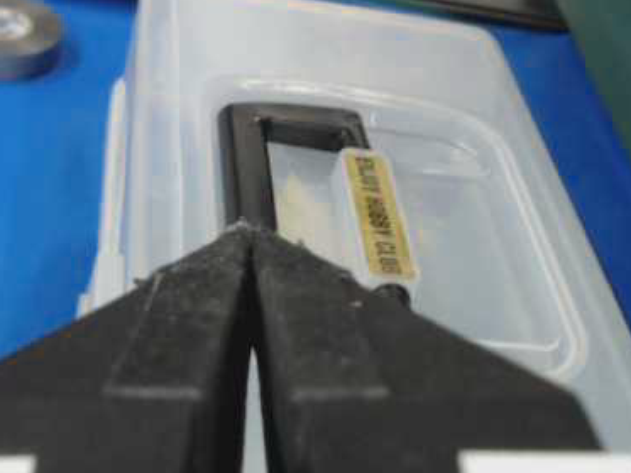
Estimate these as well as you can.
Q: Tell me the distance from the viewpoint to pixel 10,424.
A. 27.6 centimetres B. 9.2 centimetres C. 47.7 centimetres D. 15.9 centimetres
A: B. 9.2 centimetres
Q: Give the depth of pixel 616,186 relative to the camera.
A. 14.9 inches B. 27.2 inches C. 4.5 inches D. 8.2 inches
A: B. 27.2 inches
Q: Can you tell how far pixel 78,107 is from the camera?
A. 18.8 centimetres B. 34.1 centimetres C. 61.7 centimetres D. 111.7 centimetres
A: C. 61.7 centimetres
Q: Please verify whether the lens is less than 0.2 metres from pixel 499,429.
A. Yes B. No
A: A. Yes
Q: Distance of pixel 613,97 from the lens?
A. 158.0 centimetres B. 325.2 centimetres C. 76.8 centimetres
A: C. 76.8 centimetres
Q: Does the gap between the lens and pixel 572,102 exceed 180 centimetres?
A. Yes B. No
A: B. No
